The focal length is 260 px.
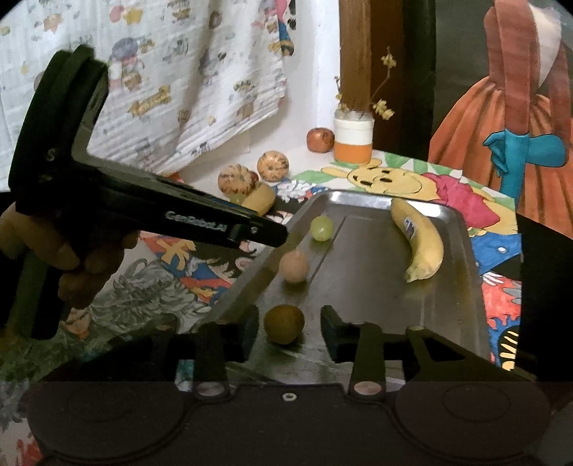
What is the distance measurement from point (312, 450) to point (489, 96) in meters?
0.79

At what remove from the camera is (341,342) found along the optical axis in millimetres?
92

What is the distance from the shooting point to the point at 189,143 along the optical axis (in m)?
0.40

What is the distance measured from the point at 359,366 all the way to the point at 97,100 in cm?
16.4

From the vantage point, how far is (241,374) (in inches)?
6.11

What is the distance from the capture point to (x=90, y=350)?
0.16 m

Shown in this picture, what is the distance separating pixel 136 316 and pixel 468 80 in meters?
0.83

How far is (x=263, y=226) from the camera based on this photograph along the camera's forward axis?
15.5cm

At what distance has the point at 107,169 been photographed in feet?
0.35

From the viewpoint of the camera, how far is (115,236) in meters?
0.12

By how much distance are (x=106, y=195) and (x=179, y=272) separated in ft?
0.52

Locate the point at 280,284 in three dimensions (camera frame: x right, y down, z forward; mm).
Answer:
(-7, 33, 235)

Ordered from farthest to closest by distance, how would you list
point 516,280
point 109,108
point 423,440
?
point 109,108 → point 516,280 → point 423,440

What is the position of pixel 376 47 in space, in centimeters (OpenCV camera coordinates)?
(20.0, -45.6, 46.2)

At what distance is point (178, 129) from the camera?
37.2 centimetres

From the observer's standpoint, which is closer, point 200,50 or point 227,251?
point 227,251

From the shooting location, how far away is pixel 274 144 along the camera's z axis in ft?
1.86

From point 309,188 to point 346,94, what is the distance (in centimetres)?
31.0

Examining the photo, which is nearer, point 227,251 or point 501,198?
point 227,251

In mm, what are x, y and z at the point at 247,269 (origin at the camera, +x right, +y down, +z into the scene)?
(-36, 20, 234)

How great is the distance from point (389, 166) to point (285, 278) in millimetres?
394

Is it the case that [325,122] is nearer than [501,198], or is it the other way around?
[501,198]

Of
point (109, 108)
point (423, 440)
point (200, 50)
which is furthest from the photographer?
point (200, 50)
